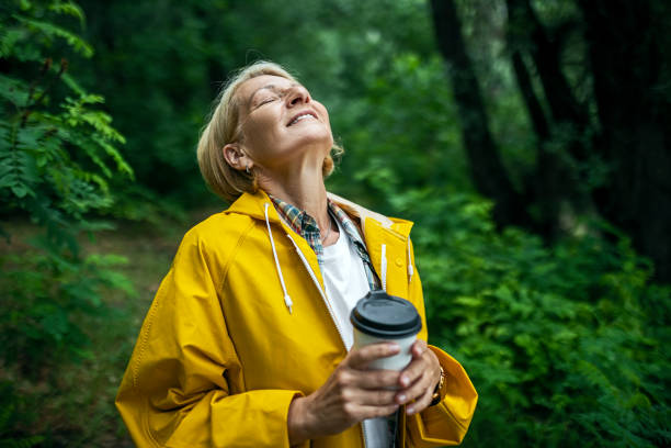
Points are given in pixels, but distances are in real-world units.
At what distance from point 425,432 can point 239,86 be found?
5.91ft

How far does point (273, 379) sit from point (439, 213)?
4359mm

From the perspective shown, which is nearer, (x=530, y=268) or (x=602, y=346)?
(x=602, y=346)

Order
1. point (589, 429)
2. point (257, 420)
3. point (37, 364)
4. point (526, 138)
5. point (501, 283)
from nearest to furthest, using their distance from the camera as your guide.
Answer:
point (257, 420) < point (589, 429) < point (37, 364) < point (501, 283) < point (526, 138)

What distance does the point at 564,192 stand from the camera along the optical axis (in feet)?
20.6

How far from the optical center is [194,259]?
1.51 metres

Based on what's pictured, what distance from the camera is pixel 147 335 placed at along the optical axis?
1466 mm

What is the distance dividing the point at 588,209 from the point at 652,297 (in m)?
2.51

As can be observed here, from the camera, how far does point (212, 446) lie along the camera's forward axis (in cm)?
134

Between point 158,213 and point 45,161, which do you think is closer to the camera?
point 45,161

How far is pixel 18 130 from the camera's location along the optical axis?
2.07 metres

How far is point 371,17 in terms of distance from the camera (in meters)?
10.1

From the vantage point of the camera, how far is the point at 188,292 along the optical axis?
4.67ft

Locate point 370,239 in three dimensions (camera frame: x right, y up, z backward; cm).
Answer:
(16, -7, -179)

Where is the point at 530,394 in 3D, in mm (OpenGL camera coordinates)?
(1627, -1426, -3336)

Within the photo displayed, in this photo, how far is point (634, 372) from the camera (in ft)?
9.54

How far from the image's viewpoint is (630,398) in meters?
2.56

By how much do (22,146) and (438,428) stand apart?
2.37 m

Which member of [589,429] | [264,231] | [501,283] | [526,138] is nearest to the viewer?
[264,231]

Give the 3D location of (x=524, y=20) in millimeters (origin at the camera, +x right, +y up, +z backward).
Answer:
(2274, 2445, -4797)

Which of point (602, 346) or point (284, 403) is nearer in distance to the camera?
point (284, 403)

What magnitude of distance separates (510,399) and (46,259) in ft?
11.9

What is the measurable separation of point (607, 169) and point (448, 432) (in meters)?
4.24
